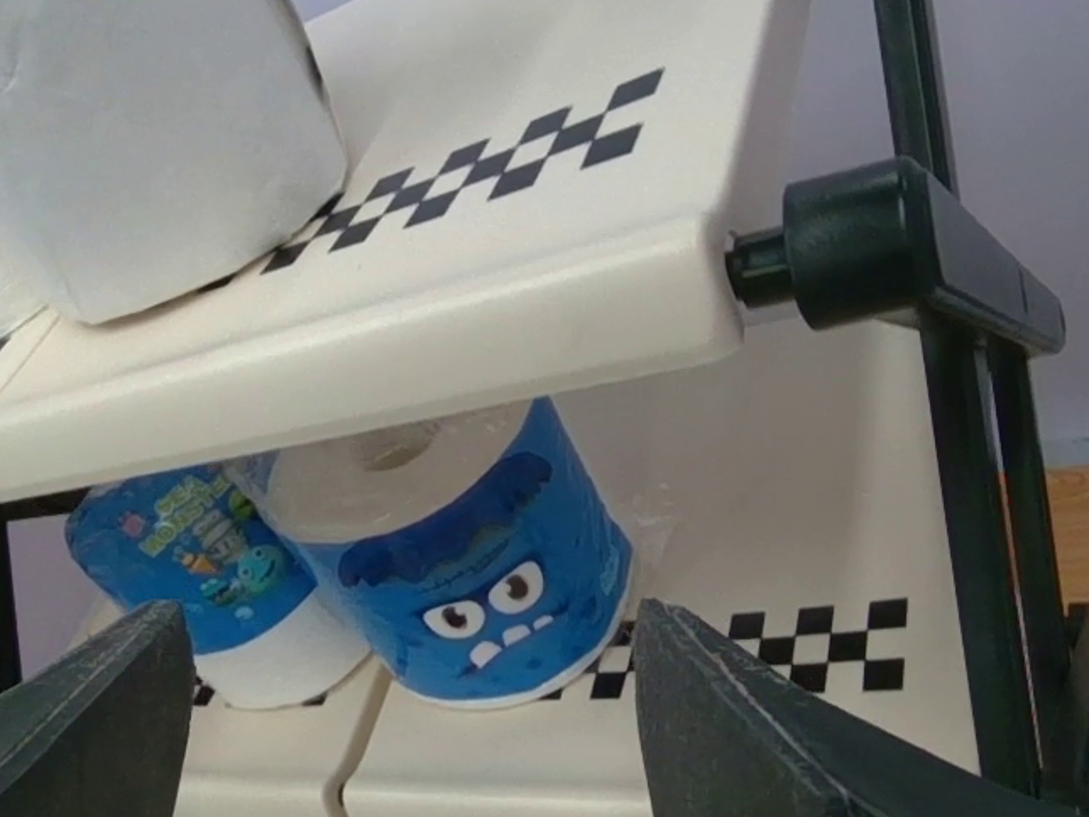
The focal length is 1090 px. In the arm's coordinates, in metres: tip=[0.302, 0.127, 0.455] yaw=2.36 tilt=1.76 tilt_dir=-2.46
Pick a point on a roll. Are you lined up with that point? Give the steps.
Roll: at (460, 540)
Spot straight below the gripper: (429, 653)
Offset right in the picture ≈ -0.049 m (measured in the arm's xy plane; from this camera angle, the point appears right of the landing spot)
Offset up in the picture ≈ 0.168 m
Picture right, in the arm's axes = (cos(yaw), sin(yaw)) = (cos(2.36), sin(2.36)) = (-0.710, 0.704)
Picture up, in the arm's axes = (-sin(yaw), cos(yaw)) = (-0.704, -0.710)
Move = offset right × picture right + offset up × picture up = -0.049 × (-0.710, 0.704) + 0.168 × (-0.704, -0.710) = (-0.083, -0.154) m
Target = tip + move = (0.302, 0.127) + (-0.083, -0.154) = (0.219, -0.027) m
Distance to move = √((-0.083)² + (-0.154)²) = 0.175 m
Lined up (within 0.02 m)? 0.175 ≥ 0.02, so no
